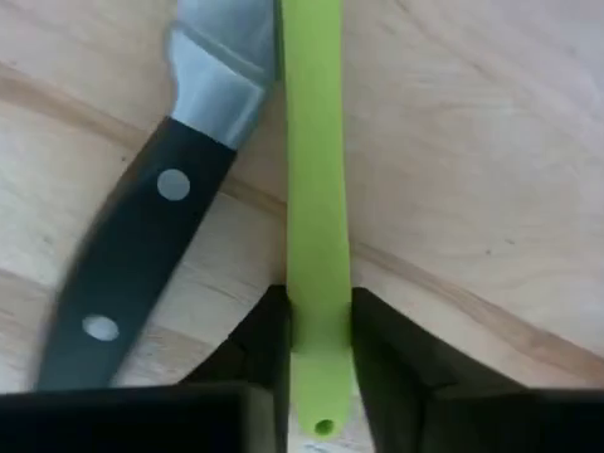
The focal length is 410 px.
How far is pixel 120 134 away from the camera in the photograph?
7.0 cm

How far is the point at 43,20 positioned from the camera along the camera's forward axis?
6.1cm

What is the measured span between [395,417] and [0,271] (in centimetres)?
8.0

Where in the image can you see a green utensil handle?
[313,189]

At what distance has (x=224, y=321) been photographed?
88 millimetres

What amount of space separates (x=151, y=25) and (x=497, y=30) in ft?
0.187

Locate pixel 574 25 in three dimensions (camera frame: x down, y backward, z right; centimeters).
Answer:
(-3.4, -7.1, 4.6)

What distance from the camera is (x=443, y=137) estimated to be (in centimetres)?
7.6

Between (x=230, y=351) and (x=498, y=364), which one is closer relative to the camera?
(x=230, y=351)

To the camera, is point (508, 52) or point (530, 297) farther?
point (530, 297)

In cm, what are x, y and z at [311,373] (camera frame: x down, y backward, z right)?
(3.4, -9.4, 0.2)

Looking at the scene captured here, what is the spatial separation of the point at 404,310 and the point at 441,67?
0.163 ft

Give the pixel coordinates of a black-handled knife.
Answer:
[127,239]

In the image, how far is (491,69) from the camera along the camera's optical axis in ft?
0.237

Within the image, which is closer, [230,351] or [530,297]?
[230,351]

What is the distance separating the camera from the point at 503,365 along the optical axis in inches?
3.94

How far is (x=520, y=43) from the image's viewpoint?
7.1 centimetres

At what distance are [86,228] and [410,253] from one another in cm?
6.5

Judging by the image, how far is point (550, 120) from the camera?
0.077m
